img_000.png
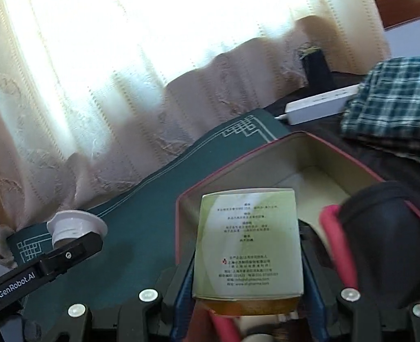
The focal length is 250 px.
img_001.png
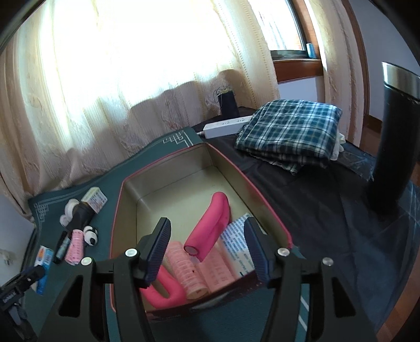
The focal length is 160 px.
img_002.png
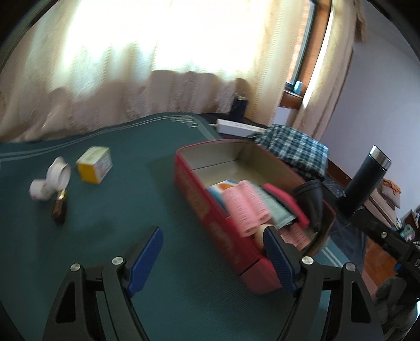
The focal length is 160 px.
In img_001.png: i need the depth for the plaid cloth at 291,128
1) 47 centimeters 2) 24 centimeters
2
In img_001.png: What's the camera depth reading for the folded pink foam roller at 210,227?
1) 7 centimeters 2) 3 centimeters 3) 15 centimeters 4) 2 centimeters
3
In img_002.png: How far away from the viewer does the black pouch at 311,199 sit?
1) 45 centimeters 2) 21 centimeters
2
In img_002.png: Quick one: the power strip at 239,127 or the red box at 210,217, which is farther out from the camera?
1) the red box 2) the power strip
2
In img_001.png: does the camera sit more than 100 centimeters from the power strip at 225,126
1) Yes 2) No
2
